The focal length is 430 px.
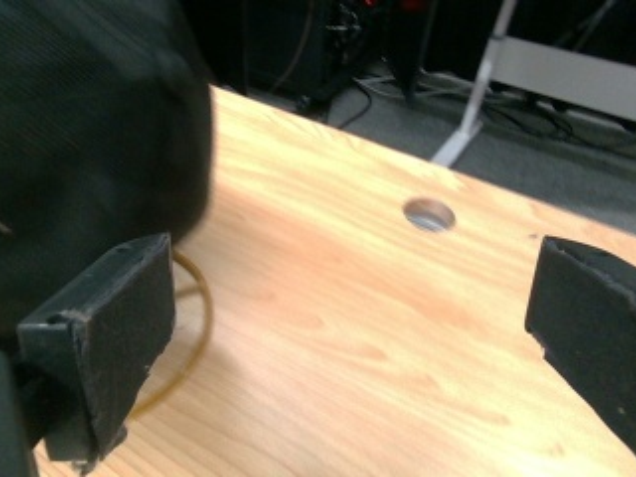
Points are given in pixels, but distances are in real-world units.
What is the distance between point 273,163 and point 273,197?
0.056 metres

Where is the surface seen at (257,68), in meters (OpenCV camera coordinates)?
(-0.243, -0.676, 1.709)

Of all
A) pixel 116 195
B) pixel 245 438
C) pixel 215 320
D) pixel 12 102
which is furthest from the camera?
pixel 215 320

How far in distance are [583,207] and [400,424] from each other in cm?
146.9

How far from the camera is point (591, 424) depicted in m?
0.278

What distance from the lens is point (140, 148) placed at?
15.8 centimetres

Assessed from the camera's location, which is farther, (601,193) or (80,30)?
(601,193)

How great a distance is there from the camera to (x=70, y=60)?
0.137 m

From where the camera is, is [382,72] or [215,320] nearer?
[215,320]

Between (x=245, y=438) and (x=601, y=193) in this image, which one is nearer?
(x=245, y=438)

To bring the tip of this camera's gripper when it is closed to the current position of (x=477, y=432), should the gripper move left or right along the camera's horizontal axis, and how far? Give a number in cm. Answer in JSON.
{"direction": "right", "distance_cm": 9.3}

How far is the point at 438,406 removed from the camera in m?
0.279

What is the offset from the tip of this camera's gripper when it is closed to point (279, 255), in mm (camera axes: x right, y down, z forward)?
(-39, 8, 250)

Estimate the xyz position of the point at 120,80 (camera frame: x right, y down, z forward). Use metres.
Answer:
(-0.068, -0.054, 0.145)

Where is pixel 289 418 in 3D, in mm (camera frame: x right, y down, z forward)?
(-18, 111, 265)

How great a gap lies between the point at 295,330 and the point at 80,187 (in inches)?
7.61

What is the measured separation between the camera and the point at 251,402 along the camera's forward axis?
0.271 meters

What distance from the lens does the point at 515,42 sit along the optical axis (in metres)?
1.453

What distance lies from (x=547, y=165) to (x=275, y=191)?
4.964 ft

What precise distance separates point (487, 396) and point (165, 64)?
27.0cm

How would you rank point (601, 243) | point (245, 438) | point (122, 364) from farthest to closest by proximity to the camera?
point (601, 243) > point (245, 438) > point (122, 364)

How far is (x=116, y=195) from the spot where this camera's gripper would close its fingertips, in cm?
9.6

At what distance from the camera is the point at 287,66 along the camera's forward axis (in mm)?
1664

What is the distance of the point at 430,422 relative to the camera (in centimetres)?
27.0

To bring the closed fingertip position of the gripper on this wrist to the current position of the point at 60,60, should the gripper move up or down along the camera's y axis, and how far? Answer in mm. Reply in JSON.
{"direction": "up", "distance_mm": 63}

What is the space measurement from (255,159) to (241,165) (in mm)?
18

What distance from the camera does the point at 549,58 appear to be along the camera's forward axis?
4.693ft
